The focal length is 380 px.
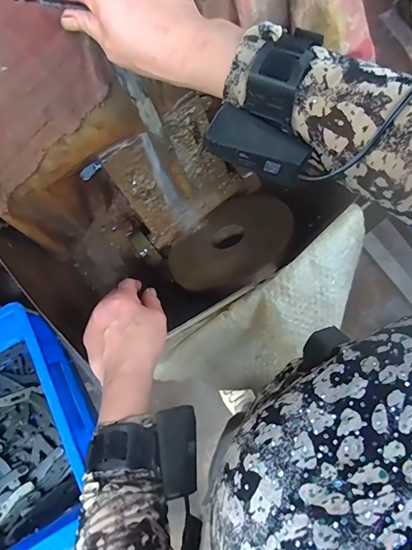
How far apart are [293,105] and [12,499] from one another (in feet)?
2.208

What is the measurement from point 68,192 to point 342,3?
411mm

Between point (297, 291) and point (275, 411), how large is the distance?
34.6cm

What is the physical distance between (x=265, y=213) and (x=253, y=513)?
1.354ft

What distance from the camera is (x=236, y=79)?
0.847 ft

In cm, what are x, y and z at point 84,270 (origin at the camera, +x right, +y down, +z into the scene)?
(-20.7, -0.9, 65.3)

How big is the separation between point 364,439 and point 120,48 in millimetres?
306

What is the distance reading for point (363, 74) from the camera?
0.233 meters

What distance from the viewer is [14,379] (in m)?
0.641

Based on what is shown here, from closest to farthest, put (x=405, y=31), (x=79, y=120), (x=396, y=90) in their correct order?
1. (x=396, y=90)
2. (x=79, y=120)
3. (x=405, y=31)

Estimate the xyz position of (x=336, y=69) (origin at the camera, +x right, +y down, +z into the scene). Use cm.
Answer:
(8.5, -13.3, 23.7)

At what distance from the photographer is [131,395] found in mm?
366

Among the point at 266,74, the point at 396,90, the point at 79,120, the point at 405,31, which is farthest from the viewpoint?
the point at 405,31

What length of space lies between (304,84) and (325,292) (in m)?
0.394

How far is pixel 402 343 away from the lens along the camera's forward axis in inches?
8.89

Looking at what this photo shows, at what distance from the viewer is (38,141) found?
384mm

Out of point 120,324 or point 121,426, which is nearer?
point 121,426

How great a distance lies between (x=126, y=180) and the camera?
0.500m

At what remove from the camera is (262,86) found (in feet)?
0.826

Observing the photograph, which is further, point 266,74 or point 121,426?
point 121,426

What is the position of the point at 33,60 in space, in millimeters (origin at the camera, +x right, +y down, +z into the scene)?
(-153, -191, 335)

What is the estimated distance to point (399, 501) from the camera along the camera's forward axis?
172 mm

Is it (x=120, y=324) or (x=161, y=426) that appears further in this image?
(x=120, y=324)
